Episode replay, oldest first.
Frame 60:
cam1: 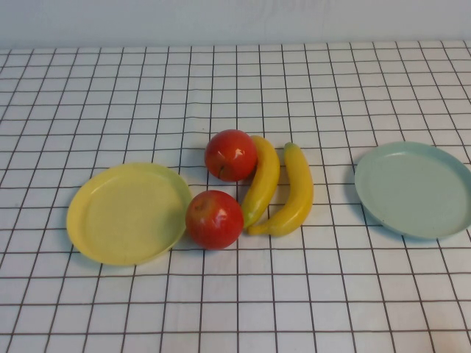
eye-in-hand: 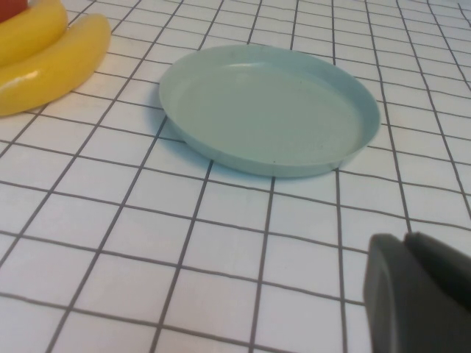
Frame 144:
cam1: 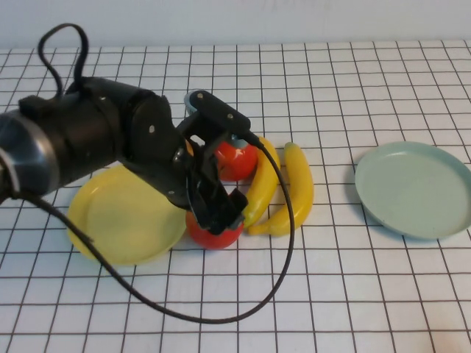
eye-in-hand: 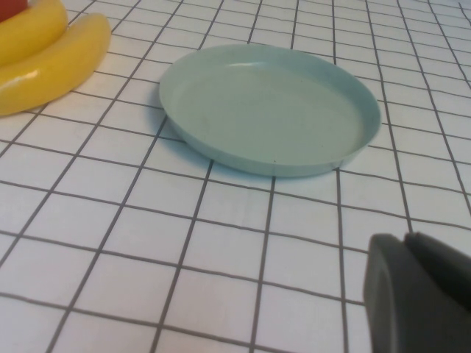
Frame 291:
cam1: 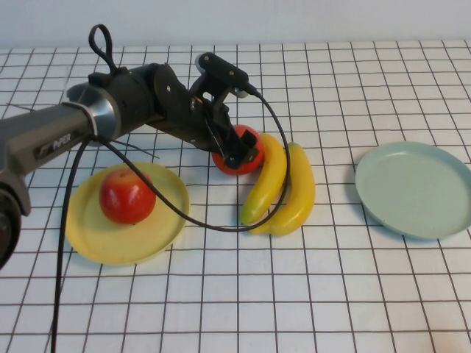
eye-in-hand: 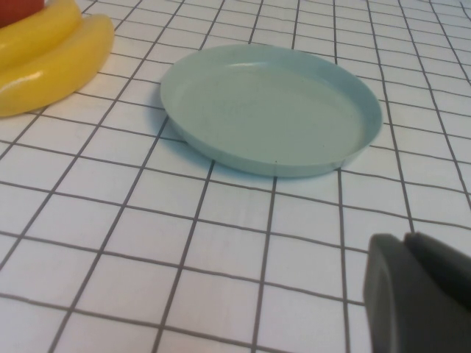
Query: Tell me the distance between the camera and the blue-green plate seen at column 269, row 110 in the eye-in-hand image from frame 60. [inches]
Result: 16.0
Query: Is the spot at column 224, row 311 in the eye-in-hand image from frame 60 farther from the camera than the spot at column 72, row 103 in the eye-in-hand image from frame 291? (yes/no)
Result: No.
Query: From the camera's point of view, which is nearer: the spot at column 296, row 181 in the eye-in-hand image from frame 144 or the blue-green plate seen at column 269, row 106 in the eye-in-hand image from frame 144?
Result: spot at column 296, row 181 in the eye-in-hand image from frame 144
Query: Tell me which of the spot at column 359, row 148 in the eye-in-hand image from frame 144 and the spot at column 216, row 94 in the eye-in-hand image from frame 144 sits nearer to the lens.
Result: spot at column 359, row 148 in the eye-in-hand image from frame 144
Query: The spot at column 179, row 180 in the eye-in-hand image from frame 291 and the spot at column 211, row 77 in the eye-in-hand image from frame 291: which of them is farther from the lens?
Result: spot at column 211, row 77 in the eye-in-hand image from frame 291
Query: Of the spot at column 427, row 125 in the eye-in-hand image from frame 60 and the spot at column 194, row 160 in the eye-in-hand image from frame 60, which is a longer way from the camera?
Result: spot at column 427, row 125 in the eye-in-hand image from frame 60
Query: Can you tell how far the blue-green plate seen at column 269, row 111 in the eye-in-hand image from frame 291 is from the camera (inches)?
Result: 15.9
